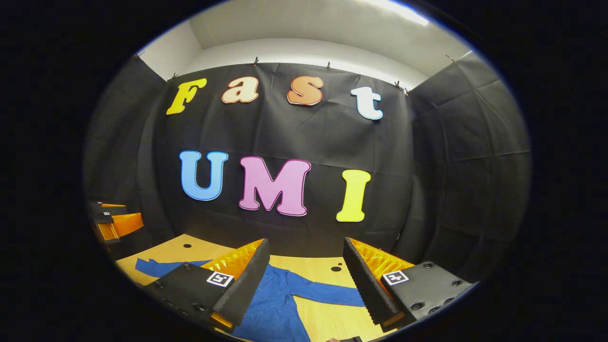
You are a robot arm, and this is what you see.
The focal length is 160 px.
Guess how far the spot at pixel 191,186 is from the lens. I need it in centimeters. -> 67.6 centimeters
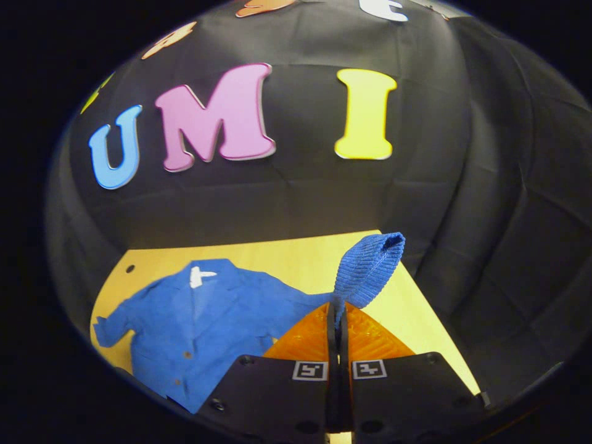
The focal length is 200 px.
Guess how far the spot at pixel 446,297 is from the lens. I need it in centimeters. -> 61.5 centimeters
